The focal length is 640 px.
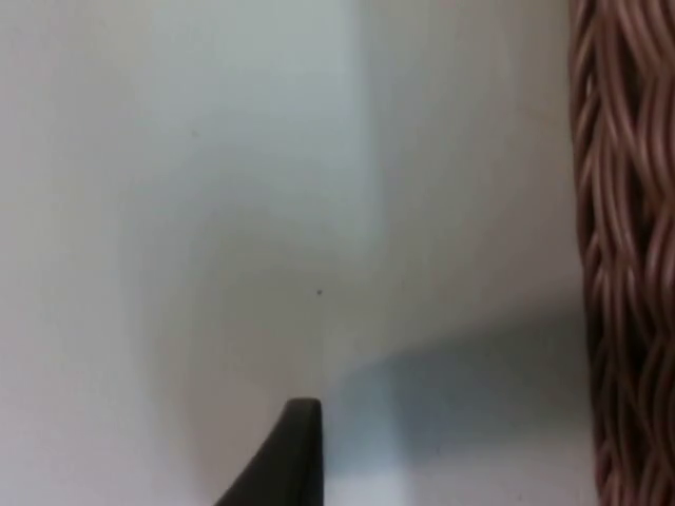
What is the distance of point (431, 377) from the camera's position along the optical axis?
0.442 feet

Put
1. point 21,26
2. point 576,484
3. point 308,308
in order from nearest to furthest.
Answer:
point 21,26 < point 308,308 < point 576,484

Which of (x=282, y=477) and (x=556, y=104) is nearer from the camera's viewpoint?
(x=282, y=477)

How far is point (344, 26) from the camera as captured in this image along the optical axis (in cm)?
12.2

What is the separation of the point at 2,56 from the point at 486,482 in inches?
4.87

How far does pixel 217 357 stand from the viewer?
0.120 meters

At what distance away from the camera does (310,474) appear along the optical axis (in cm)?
12.9

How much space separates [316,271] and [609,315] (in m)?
0.058

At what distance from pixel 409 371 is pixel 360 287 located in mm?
21

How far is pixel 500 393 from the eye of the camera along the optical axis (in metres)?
0.140

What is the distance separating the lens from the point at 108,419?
0.115 meters

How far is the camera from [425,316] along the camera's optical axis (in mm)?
133

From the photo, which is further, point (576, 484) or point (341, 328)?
point (576, 484)

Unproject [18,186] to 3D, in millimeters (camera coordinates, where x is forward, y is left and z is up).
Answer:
(106, 53, 13)

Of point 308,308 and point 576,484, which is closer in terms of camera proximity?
point 308,308

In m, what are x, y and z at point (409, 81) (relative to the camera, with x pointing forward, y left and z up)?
(0.127, -0.013, 0.036)

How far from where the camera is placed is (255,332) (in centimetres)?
12.2

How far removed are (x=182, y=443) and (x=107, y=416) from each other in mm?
14

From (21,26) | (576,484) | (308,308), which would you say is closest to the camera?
(21,26)

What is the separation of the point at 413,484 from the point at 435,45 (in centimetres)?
9.0

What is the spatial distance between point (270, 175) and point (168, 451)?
0.054 m

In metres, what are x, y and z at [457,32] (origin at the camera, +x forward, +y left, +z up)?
(0.130, -0.023, 0.046)

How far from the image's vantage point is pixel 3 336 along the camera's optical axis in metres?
0.108
